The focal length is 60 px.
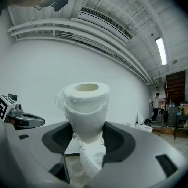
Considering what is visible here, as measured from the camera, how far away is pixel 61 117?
0.792 meters

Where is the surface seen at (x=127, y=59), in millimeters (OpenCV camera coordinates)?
(1034, -1017, 1389)

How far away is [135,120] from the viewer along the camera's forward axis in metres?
1.813

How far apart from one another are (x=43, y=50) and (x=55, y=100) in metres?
1.114

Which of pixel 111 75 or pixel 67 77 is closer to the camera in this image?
pixel 67 77

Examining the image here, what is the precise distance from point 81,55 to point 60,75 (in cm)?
69.1

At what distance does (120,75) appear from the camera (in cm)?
162.4

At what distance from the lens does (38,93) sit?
649 mm

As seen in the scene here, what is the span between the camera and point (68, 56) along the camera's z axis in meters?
0.955

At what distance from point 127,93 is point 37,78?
7.541ft

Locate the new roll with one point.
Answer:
(87, 104)

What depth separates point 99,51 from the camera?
4.072ft

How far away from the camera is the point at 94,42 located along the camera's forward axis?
1.069m

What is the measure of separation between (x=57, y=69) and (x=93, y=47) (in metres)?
1.071

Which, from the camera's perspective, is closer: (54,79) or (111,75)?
(54,79)

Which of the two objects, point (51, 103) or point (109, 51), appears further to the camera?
point (109, 51)

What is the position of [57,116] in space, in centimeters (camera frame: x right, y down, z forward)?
(-59.6, 37.7, 76.1)

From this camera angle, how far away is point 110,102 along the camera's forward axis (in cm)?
130.5
